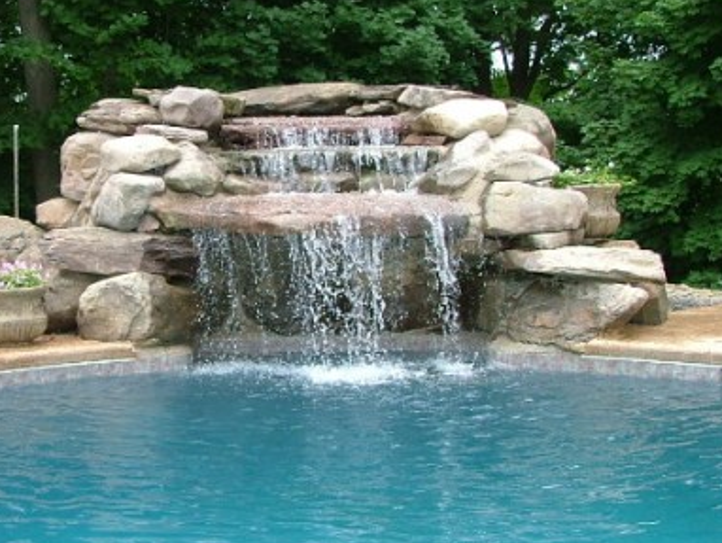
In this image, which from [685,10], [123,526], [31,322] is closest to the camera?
[123,526]

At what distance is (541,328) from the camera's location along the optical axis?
8.27 meters

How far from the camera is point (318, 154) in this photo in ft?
31.0

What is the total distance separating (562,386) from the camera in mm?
7249

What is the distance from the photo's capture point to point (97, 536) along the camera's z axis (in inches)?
168

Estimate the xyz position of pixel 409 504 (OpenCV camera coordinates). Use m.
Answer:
(0.21, 1.01, 4.70)

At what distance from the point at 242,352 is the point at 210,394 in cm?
148

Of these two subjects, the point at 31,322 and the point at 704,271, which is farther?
the point at 704,271

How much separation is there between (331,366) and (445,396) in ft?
4.62

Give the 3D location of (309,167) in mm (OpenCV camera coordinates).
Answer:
(-461, -919, 9516)

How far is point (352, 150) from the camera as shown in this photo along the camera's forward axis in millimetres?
9462

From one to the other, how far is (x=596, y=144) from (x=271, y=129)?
496 centimetres

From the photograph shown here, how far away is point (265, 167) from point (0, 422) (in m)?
3.95

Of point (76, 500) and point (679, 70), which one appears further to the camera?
point (679, 70)

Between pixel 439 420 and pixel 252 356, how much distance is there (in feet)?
8.40

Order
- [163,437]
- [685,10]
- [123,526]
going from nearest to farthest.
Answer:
[123,526] → [163,437] → [685,10]

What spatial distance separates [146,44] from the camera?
42.7ft

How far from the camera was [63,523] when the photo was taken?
4412mm

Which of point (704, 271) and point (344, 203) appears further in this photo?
point (704, 271)

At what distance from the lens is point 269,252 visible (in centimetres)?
889

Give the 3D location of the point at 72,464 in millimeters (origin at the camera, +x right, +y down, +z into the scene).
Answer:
(-1419, 950, 5256)

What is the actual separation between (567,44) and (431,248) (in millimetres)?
9594

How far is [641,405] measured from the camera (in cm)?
665
